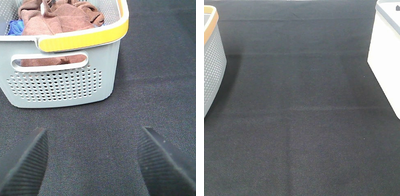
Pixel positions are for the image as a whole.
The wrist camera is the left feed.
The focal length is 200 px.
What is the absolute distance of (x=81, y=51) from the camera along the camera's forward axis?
307mm

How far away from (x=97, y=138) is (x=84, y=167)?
0.058 metres

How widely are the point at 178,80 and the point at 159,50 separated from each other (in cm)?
11.4

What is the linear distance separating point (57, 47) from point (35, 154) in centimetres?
21.1

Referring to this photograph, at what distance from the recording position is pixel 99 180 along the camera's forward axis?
343 millimetres

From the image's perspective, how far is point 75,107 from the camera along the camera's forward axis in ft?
1.421

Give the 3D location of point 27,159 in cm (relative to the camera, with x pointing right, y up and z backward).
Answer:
(-3.0, -2.6, -8.8)

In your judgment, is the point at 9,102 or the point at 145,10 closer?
the point at 9,102

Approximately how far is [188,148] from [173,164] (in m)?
0.333

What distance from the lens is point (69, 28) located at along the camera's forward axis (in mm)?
488

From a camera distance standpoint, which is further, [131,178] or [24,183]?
[131,178]

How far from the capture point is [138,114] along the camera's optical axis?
1.388ft

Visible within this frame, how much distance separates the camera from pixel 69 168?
35.4cm

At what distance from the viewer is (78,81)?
14.59 inches

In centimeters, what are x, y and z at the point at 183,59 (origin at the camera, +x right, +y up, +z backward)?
(22.0, 9.9, -52.4)

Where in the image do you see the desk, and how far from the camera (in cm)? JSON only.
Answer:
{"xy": [166, 81], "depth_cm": 47.7}

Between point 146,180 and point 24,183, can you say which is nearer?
point 24,183

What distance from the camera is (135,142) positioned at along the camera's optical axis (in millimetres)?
384
